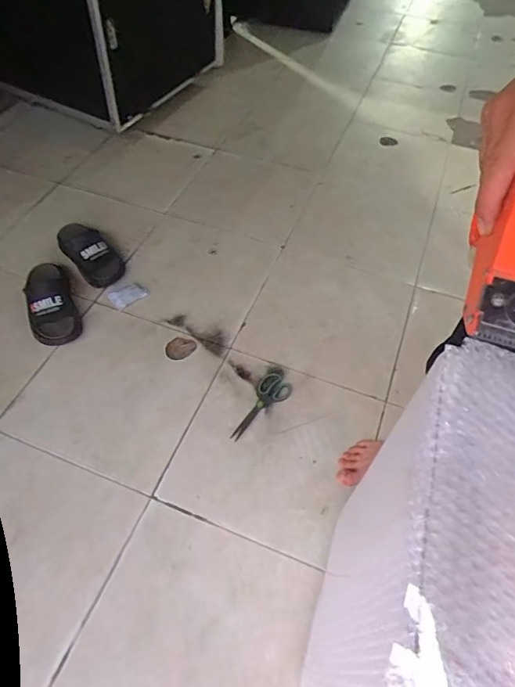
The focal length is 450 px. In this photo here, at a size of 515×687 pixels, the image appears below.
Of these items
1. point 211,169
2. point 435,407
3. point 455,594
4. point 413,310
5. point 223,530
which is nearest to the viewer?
point 455,594

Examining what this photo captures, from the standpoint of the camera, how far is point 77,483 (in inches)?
36.32

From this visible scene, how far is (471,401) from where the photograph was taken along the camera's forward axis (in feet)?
1.287

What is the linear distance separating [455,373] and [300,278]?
88.8 cm

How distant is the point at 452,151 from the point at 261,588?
1.638m

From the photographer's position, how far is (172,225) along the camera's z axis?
4.559ft

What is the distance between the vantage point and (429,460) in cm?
38.0

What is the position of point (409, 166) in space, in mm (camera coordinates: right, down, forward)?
(560, -652, 1638)

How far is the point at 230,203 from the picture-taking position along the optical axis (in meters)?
1.478

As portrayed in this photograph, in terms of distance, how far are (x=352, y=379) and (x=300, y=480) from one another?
0.287 m

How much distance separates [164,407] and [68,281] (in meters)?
0.442

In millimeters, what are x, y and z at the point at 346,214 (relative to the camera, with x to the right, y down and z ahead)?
(288, -418, 1445)

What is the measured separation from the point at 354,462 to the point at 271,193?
948 mm

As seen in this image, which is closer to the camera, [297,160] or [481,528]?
[481,528]

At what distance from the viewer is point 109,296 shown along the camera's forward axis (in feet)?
3.902

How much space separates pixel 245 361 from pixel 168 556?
18.28 inches

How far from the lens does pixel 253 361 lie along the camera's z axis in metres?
1.102

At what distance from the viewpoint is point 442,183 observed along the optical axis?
156.2cm

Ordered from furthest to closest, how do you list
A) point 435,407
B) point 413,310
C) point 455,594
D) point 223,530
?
point 413,310 > point 223,530 > point 435,407 > point 455,594

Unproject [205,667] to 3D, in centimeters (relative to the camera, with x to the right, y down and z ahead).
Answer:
(-8.8, 54.5, 75.1)

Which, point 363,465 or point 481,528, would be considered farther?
point 363,465

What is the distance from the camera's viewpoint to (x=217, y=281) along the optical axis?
125.2cm
